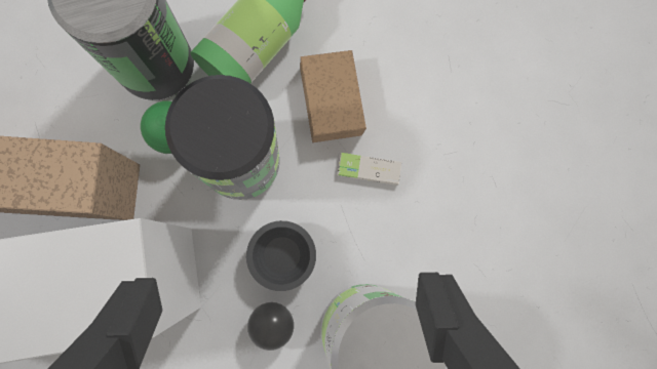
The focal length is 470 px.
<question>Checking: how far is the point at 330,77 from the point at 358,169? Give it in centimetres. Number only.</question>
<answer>8</answer>
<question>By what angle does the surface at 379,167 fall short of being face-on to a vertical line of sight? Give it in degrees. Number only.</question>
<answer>0</answer>
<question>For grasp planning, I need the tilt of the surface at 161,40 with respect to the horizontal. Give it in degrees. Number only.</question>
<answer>90</answer>
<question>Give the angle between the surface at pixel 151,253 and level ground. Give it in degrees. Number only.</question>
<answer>90</answer>
